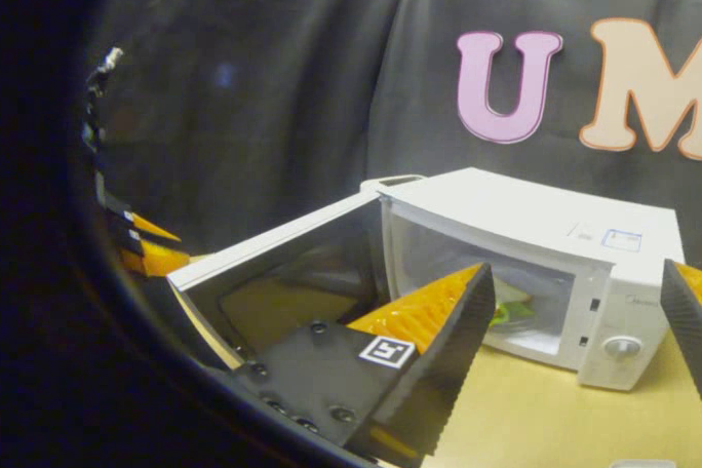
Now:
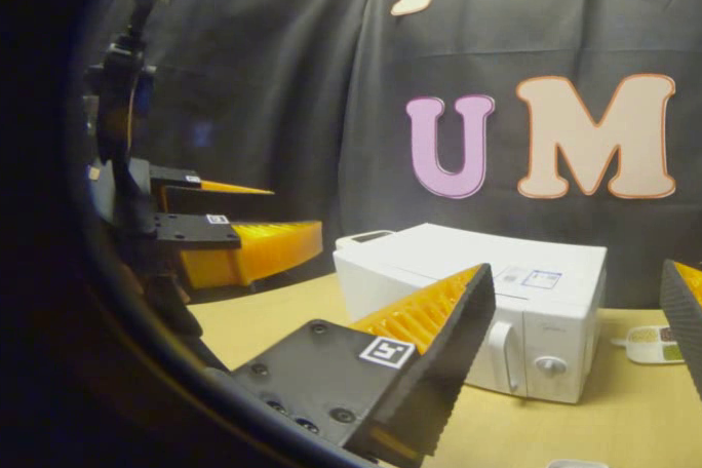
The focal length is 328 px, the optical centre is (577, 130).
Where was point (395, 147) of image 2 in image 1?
[439, 84]
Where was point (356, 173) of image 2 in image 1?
[390, 113]
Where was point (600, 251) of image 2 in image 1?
[671, 215]
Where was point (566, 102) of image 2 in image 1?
[644, 47]
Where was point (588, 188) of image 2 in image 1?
[657, 143]
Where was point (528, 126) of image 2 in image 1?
[599, 69]
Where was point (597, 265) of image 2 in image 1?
[674, 229]
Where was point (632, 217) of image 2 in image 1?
[698, 181]
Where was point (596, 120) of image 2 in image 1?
[675, 71]
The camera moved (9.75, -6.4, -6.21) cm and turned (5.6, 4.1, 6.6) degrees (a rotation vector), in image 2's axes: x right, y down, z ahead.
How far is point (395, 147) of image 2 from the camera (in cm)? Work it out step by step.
In image 1: (439, 84)
Lens distortion: too large to triangulate
Depth by eye ≈ 83.3 cm
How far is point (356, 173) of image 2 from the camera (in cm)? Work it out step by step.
In image 1: (390, 113)
Lens distortion: too large to triangulate
Depth by eye ≈ 85.2 cm
